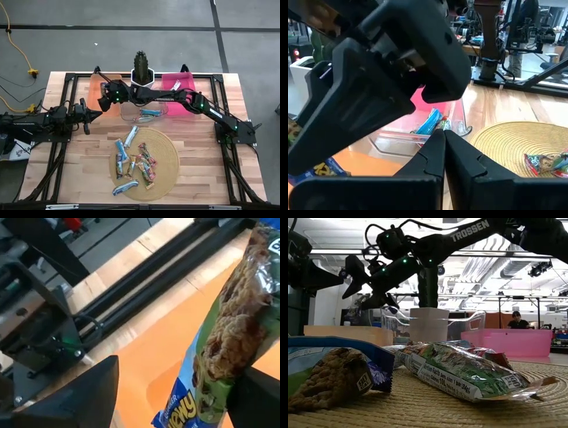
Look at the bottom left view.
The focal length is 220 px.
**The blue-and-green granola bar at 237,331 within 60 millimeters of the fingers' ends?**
yes

